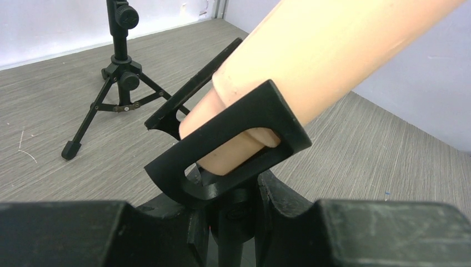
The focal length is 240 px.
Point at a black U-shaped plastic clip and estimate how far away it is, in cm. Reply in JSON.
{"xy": [260, 110], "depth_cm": 6.2}
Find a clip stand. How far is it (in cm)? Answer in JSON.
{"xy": [123, 72], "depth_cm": 28.4}
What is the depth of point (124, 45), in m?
0.270
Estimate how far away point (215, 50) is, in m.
0.542
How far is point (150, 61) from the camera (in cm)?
45.2
